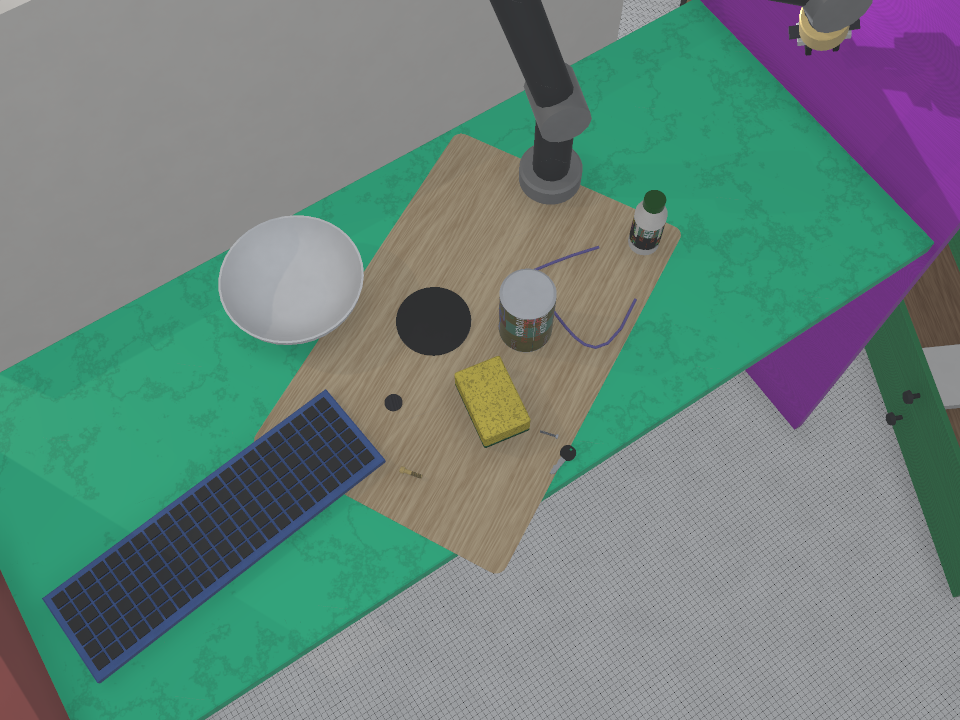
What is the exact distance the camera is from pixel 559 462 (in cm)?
133.8

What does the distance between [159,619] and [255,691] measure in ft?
2.55

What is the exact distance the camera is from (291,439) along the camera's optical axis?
1.34 m

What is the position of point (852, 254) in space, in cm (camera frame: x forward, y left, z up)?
(146.7, -53.4, 15.1)

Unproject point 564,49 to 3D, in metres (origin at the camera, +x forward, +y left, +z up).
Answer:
(1.919, -0.158, 0.582)

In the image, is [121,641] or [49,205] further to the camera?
[49,205]

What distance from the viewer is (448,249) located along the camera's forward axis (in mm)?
1473

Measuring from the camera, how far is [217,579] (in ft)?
4.16

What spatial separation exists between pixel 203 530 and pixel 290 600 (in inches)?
5.59

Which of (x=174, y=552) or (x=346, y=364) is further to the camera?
(x=346, y=364)

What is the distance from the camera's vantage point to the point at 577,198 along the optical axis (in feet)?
4.95

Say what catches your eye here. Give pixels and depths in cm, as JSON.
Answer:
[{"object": "keyboard", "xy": [211, 535], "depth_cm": 128.7}]

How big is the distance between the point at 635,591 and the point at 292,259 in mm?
1009

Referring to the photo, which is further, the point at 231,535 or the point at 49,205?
the point at 49,205

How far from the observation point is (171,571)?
1272mm

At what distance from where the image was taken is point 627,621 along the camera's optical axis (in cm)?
200.4

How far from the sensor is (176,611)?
4.107 ft

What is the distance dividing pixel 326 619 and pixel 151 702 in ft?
0.74
